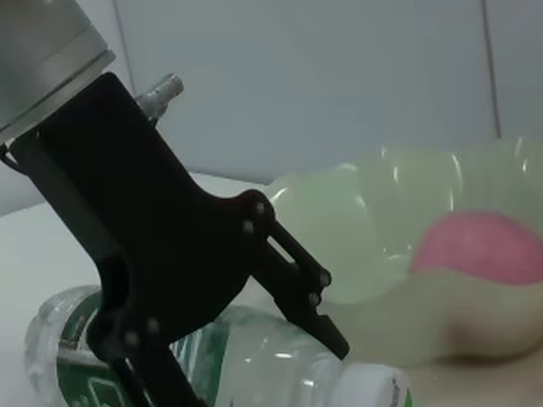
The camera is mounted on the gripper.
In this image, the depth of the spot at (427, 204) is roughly 0.617 m.
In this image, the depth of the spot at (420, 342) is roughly 0.470 m.
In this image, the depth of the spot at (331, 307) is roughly 0.463 m.
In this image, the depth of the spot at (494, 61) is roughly 0.631 m.
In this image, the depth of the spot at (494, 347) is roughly 0.468 m.
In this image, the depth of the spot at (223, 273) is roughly 0.375 m.
